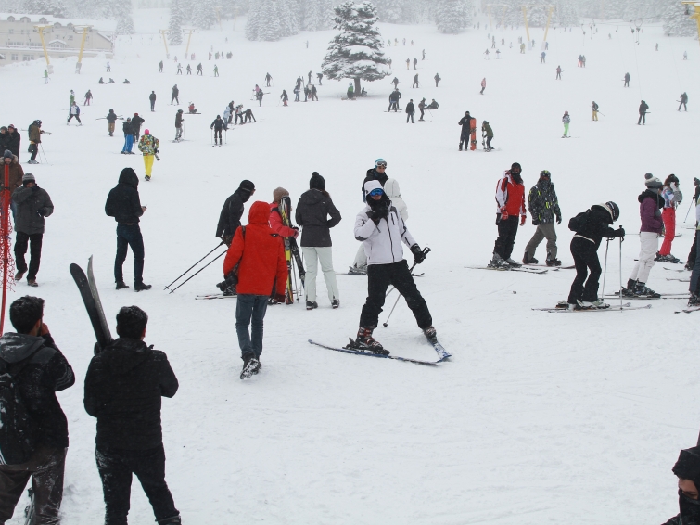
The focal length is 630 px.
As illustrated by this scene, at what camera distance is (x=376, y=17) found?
47.7 m

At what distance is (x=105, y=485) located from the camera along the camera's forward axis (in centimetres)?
335

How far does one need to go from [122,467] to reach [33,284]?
23.7 feet

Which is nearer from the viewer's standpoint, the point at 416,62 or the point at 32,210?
the point at 32,210

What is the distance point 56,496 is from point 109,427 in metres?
0.64

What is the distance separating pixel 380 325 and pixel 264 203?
2833 millimetres

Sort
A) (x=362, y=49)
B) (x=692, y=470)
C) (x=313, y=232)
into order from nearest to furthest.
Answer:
(x=692, y=470)
(x=313, y=232)
(x=362, y=49)

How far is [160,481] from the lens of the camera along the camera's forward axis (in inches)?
134

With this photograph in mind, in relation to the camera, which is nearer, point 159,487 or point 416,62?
point 159,487

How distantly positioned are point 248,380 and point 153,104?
1302 inches

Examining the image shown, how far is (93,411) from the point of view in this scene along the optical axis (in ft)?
10.8

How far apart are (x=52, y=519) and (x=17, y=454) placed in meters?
0.55

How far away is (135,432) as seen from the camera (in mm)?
3314

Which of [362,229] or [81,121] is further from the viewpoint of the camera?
[81,121]

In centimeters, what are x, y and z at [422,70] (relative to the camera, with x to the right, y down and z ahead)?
(676, -1796, 5821)

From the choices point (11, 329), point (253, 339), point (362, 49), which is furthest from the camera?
point (362, 49)

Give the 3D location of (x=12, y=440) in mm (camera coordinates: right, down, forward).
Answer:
(-1712, 901, 3210)

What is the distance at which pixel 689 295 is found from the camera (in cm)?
900

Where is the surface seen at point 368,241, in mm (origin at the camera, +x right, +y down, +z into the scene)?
(203, -227, 6790)

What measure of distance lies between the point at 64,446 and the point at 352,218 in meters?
13.8

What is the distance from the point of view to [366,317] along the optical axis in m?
6.81

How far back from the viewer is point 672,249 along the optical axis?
14.1 meters

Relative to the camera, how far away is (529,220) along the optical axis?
1718 cm
